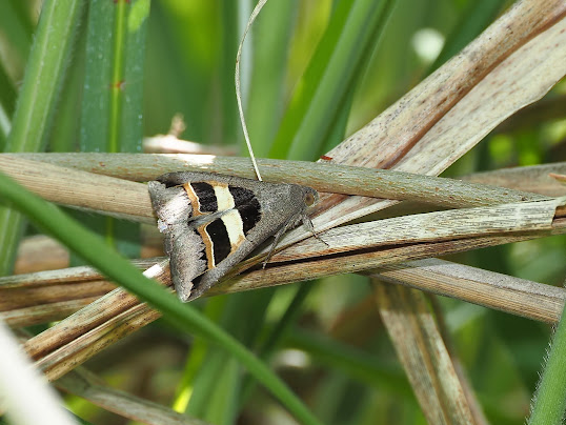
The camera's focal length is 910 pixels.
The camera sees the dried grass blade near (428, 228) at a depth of 0.112 m.
